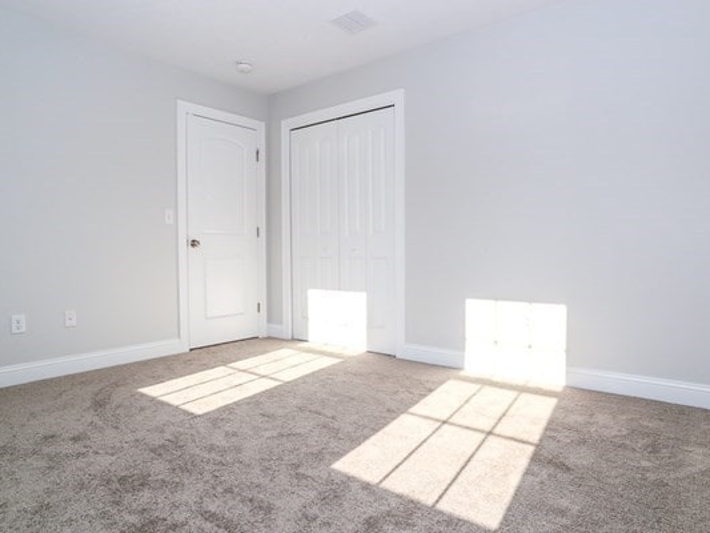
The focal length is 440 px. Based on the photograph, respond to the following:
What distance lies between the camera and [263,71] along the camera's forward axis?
3.95m

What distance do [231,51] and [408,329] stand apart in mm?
2674

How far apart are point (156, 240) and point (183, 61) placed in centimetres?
153

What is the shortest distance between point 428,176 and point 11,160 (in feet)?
9.57

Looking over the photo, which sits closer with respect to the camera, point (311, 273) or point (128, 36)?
point (128, 36)

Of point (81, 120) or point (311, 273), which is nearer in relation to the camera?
point (81, 120)

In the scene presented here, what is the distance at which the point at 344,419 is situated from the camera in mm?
2342

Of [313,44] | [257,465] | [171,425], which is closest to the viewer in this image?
[257,465]

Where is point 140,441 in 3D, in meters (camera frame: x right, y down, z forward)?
(-1.00, 0.82, 2.06)

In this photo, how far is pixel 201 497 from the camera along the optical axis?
1.59 m

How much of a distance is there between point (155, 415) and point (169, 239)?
1.83 metres

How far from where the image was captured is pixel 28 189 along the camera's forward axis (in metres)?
3.02

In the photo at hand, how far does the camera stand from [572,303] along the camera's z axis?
2.85 metres

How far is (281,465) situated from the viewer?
71.9 inches

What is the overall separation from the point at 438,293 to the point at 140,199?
8.35ft

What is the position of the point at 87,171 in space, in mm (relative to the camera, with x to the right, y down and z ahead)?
(-2011, -715, 3312)

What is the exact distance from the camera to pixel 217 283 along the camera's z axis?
4205mm

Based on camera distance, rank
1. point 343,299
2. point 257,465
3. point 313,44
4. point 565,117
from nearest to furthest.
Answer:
point 257,465
point 565,117
point 313,44
point 343,299

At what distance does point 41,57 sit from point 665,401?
461 cm

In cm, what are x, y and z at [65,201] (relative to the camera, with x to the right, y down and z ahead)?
(-210, -47, 320)

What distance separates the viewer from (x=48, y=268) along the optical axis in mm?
3126

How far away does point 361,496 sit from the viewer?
1586mm
